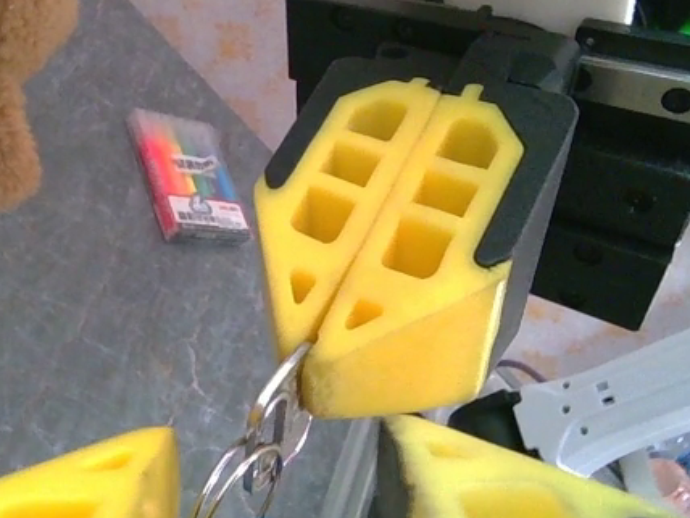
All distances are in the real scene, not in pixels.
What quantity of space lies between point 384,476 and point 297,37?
116 millimetres

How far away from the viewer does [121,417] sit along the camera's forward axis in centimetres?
41.8

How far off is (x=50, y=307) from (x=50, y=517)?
386 millimetres

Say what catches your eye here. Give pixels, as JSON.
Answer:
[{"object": "keyring", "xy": [252, 463]}]

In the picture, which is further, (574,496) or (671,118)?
(671,118)

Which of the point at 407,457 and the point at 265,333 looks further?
the point at 265,333

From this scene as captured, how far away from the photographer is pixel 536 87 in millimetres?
126

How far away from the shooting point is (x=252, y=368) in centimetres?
53.2

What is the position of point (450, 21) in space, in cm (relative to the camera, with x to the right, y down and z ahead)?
(2.4, -5.3, 14.2)

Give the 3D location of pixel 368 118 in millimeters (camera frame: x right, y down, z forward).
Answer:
(5, -29, 131)

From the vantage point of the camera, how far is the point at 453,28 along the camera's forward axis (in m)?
0.141

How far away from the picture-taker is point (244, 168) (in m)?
0.682

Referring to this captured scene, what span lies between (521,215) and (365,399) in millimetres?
42

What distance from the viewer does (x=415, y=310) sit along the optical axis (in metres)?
0.106

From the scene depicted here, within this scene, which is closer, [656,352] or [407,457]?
[407,457]

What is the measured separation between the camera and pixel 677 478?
2.208 feet

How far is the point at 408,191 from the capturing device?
11.8 cm
